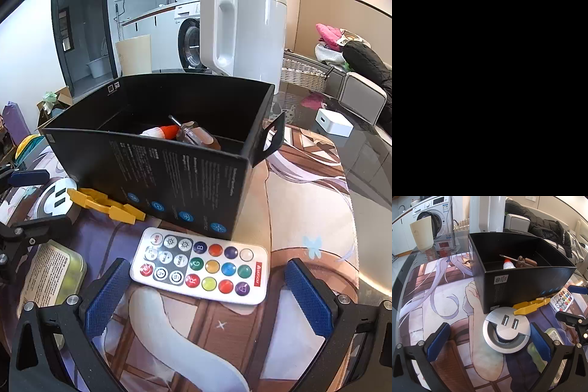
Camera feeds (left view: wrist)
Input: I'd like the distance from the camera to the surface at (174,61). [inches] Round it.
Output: Roughly 54 in
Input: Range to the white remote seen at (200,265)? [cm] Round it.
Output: Roughly 11 cm
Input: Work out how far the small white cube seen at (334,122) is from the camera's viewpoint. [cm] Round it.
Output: Roughly 20 cm
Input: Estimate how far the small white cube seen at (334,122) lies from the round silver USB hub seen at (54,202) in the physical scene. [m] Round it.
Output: Roughly 0.36 m
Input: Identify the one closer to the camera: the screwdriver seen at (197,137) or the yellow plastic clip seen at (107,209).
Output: The yellow plastic clip
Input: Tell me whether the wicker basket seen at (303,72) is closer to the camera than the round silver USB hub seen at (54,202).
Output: No
